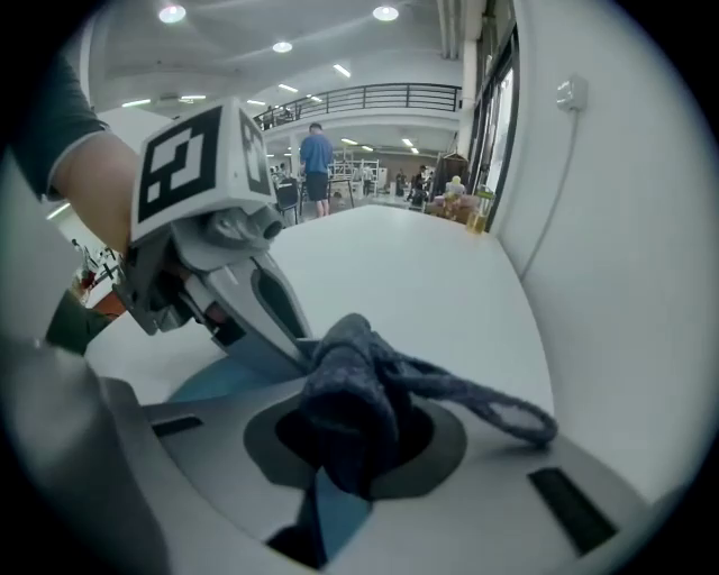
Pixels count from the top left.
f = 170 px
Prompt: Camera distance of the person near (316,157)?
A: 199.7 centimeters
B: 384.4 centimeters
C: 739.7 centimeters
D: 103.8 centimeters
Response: A

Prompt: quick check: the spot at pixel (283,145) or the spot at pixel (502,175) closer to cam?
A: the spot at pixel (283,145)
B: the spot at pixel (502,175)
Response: B

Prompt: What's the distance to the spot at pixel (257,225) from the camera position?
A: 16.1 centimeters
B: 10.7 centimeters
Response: B

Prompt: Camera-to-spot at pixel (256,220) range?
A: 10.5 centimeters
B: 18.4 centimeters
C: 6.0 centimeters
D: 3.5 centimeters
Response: A

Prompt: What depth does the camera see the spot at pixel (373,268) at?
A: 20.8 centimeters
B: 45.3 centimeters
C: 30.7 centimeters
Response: C

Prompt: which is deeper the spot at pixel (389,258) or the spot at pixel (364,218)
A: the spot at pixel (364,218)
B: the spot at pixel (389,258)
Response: A

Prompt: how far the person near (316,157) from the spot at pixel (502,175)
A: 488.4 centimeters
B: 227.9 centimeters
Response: B

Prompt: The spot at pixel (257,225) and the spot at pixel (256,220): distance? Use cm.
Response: 0.3 centimeters

